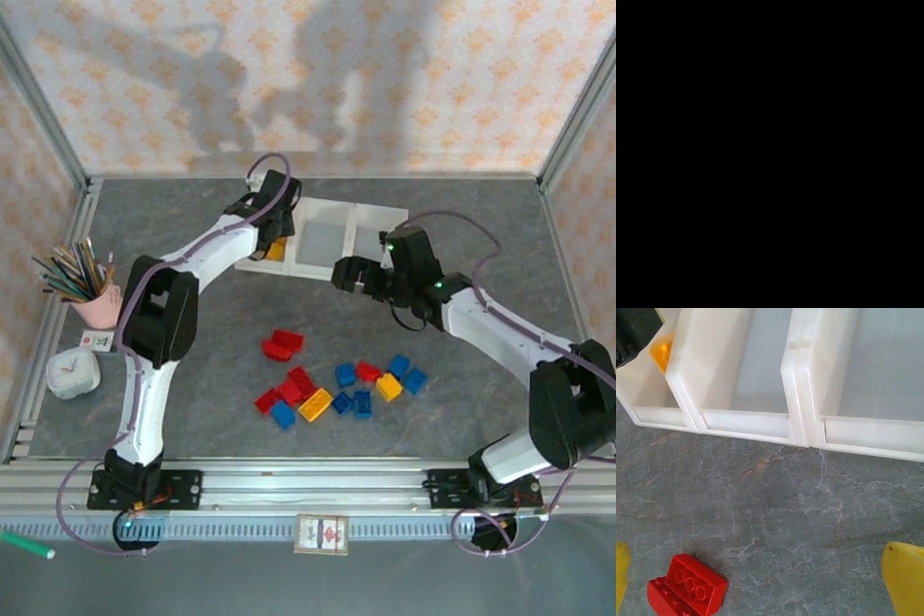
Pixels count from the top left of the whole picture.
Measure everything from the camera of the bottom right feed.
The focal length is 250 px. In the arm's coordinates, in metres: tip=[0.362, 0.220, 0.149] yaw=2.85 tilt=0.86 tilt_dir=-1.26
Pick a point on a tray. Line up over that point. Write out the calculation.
Tray: pixel (800, 392)
Spot straight below the gripper: (845, 534)
Error right in the picture ≈ -0.004 m
Error up in the picture ≈ 0.094 m
Picture right, in the arm's axes = (cos(yaw), sin(yaw)) = (cos(2.85), sin(2.85)) = (-0.958, 0.287)
Picture up, in the arm's axes = (-sin(yaw), cos(yaw)) = (-0.287, -0.958)
Move = error right × picture right + error up × picture up = -0.004 × (-0.958, 0.287) + 0.094 × (-0.287, -0.958) = (-0.023, -0.091) m
New position = tip + move = (0.362, 0.220) + (-0.023, -0.091) = (0.339, 0.129) m
Length of the move = √((-0.023)² + (-0.091)²) = 0.094 m
Lined up before the move (within 0.02 m)? 0.094 ≥ 0.02, so no
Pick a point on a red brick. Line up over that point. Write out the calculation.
Red brick: pixel (687, 589)
Spot straight below the gripper: (845, 534)
Error right in the picture ≈ -0.152 m
Error up in the picture ≈ -0.057 m
Picture right, in the arm's axes = (cos(yaw), sin(yaw)) = (cos(2.85), sin(2.85)) = (-0.958, 0.287)
Picture up, in the arm's axes = (-sin(yaw), cos(yaw)) = (-0.287, -0.958)
Move = error right × picture right + error up × picture up = -0.152 × (-0.958, 0.287) + (-0.057) × (-0.287, -0.958) = (0.162, 0.011) m
New position = tip + move = (0.362, 0.220) + (0.162, 0.011) = (0.524, 0.231) m
Length of the move = √(0.162² + 0.011²) = 0.162 m
Lined up before the move (within 0.02 m)? 0.162 ≥ 0.02, so no
